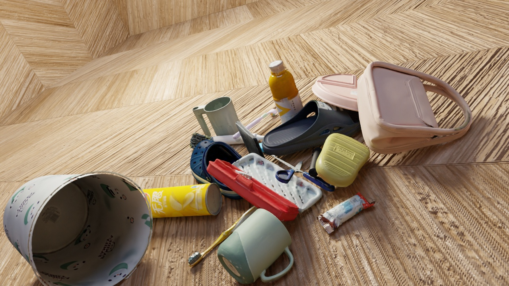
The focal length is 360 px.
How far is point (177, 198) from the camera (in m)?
0.78
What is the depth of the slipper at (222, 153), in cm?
87.4
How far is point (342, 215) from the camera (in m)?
0.65
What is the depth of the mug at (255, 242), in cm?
61.3
